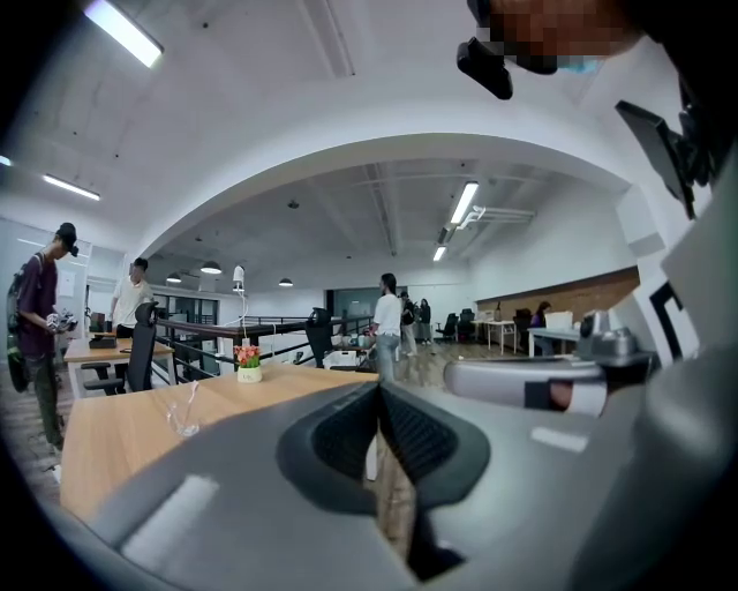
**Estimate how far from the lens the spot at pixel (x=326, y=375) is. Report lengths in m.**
In camera coordinates, the spot at pixel (x=326, y=375) has a depth of 0.90 m.

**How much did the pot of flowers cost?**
I can't tell from the photo.

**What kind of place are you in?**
I am in an open, office-like indoor workspace.

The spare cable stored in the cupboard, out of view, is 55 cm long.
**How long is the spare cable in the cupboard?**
The spare cable is 55 cm long.

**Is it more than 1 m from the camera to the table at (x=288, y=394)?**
No.

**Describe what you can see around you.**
A wide, fisheye view shows an open indoor workspace with white walls, ceiling lights and a dark railing. A wooden table in front holds a small pot of colourful flowers, and there are office chairs and more tables around the room. Several people are standing further back, and dark gripper jaws are visible in the foreground.

